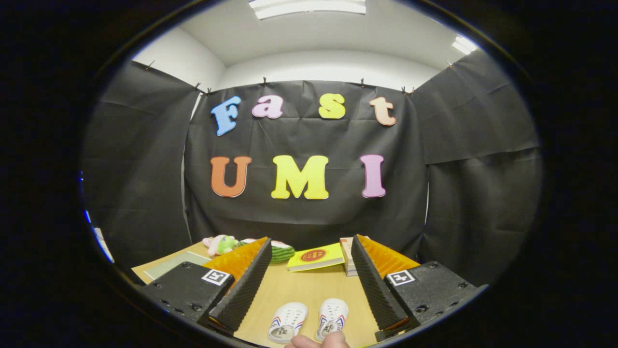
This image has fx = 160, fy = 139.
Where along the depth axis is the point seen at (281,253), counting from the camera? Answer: About 64.4 centimeters.
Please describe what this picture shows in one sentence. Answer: A wide-angle view between two gripper jaws shows a pair of small white shoes, a yellow book and other items on a wooden table, with colourful letters spelling "Fast UMI" on a black curtain behind.
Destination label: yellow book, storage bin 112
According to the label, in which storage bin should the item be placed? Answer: Storage bin 112
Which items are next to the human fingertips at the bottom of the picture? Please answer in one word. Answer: Shoes
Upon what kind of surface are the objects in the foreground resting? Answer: The objects are resting on a light wooden tabletop.
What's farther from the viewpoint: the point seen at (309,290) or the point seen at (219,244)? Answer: The point seen at (219,244).
